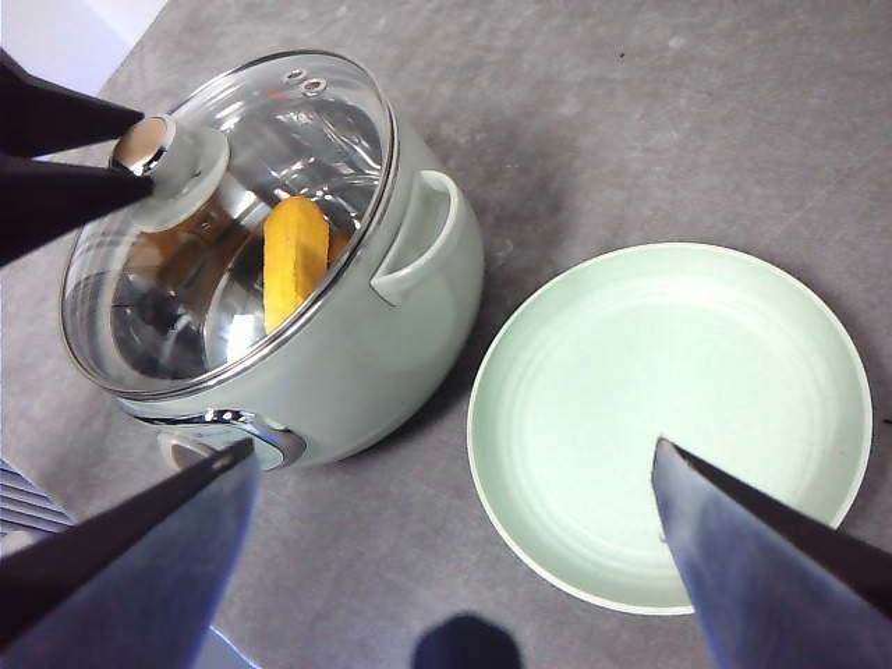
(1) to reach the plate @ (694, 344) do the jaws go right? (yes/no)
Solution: Yes.
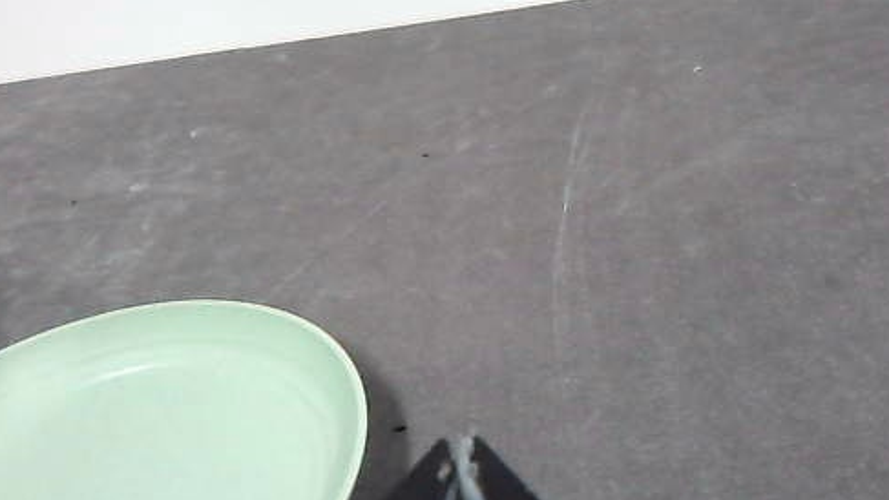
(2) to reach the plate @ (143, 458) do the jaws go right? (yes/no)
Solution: No.
